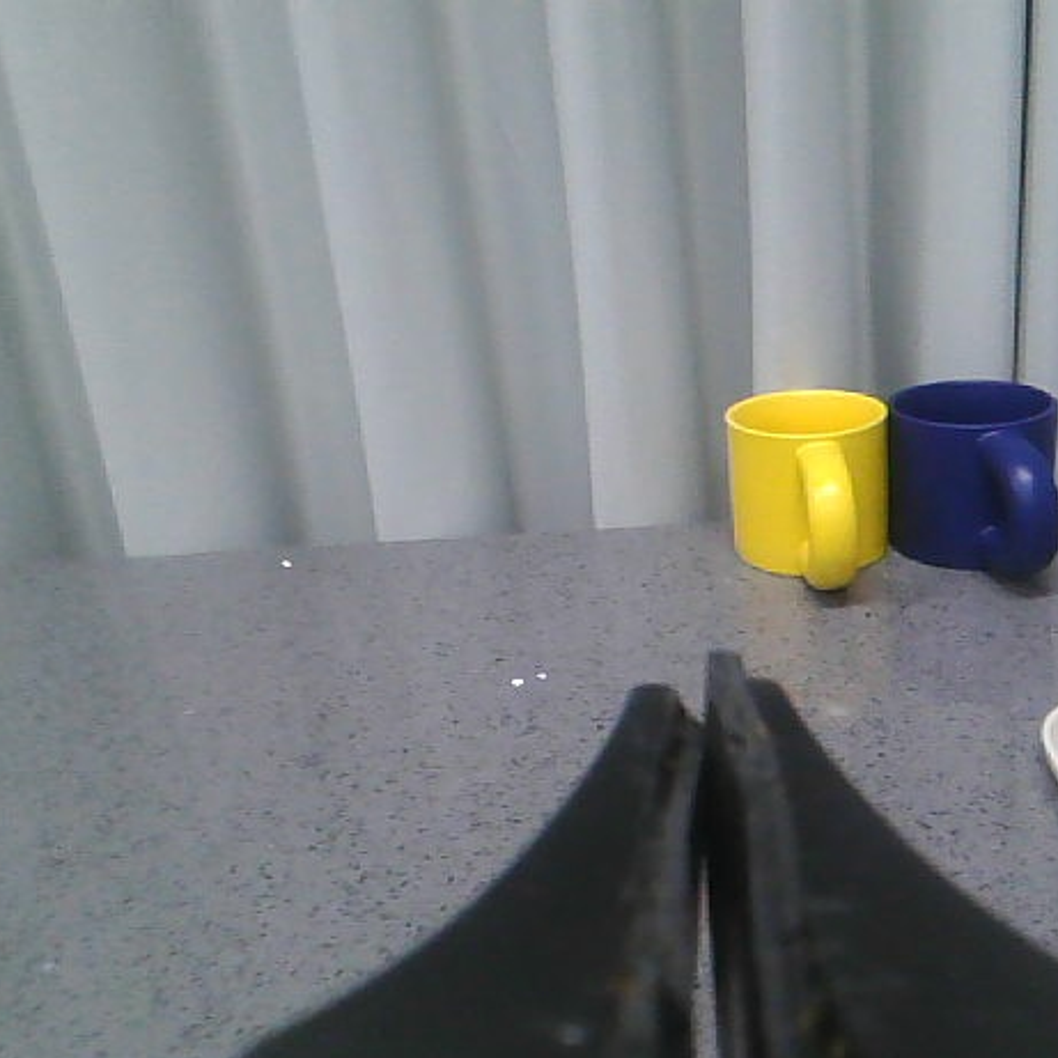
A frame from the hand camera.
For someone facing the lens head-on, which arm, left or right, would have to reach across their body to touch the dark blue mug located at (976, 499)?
Right.

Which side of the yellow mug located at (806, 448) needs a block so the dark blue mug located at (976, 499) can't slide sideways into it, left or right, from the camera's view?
Right.

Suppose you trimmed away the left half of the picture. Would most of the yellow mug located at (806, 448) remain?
Yes.

